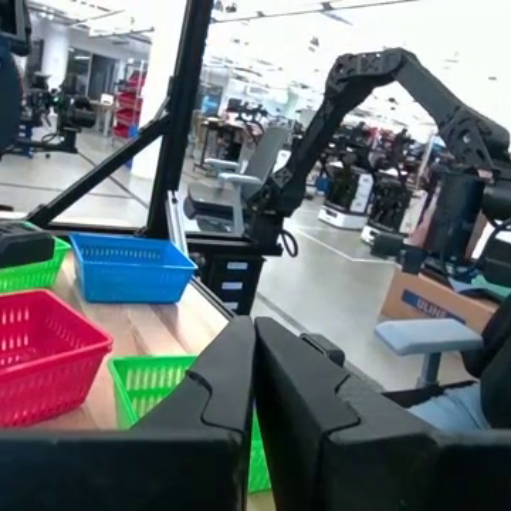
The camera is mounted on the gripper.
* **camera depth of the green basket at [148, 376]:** 0.382 meters
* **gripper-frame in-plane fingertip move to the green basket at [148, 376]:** left: 0.070 meters, down: 0.167 meters
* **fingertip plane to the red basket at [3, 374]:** 0.169 meters
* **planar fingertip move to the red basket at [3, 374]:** left: 0.157 meters, down: 0.124 meters
